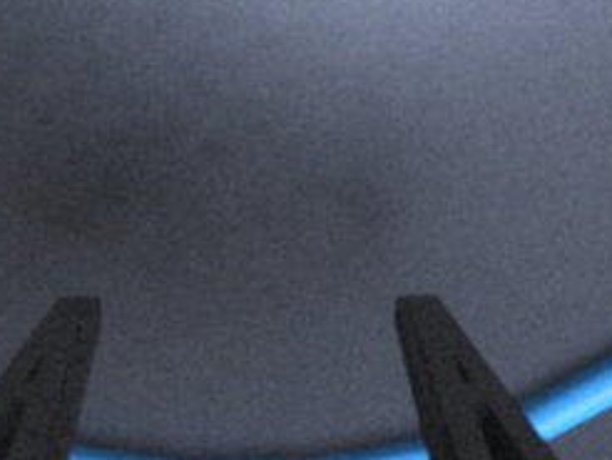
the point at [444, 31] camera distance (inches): 4.4
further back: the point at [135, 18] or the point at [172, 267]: point at [172, 267]
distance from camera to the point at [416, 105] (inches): 4.7
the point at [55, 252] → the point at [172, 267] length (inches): 0.7
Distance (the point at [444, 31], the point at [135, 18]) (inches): 1.7
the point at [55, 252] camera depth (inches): 5.0
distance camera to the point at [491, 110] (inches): 4.7
